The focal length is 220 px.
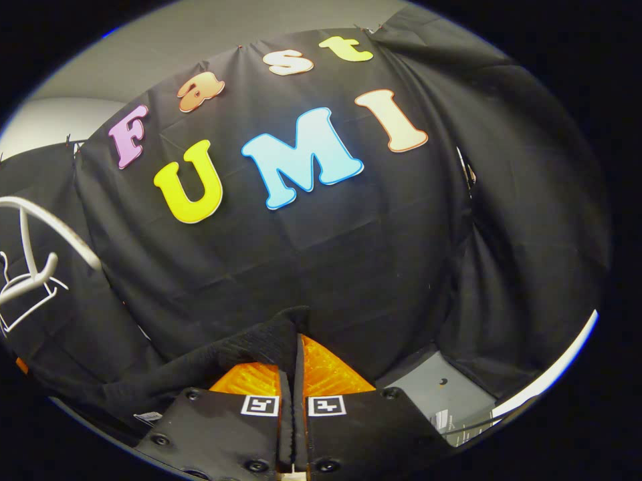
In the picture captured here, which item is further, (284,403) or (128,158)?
(128,158)

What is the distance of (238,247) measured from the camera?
0.608 meters

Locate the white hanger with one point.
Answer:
(27, 234)

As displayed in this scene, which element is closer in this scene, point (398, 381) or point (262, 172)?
point (262, 172)

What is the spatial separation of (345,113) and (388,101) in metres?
0.173

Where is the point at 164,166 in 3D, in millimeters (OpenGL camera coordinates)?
(-557, 316, -581)

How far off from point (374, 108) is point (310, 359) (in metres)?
0.739

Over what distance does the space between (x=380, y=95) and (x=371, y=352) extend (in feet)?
3.437

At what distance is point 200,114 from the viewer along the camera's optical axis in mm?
570

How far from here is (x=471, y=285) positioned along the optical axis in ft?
2.192

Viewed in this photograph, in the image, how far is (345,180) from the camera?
0.583m

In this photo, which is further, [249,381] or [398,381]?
[398,381]

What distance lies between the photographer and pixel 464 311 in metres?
0.692

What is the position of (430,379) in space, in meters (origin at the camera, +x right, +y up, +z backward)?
(0.564, -0.741, -0.716)

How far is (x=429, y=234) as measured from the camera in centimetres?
60.9

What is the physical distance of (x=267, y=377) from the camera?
8.1 centimetres

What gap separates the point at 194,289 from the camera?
609mm

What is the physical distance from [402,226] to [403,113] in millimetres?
429
